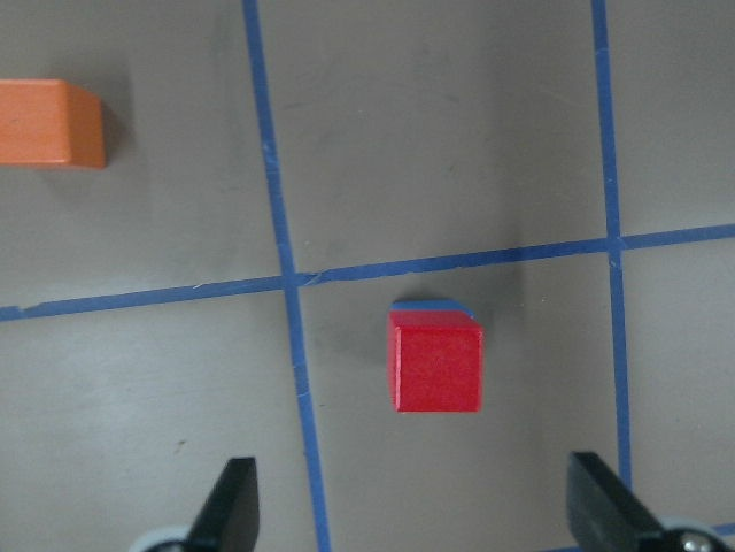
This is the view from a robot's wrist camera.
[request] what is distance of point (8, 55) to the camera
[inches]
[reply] 13.9 in from the camera.
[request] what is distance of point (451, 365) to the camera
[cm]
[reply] Its depth is about 29.7 cm.
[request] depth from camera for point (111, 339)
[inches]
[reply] I'd estimate 15.0 in.
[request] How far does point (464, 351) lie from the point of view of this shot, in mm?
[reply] Looks like 295 mm.
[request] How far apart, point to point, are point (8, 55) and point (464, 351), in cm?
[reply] Around 35.3 cm, point to point.
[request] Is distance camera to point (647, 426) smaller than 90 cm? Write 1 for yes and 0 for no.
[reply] 1
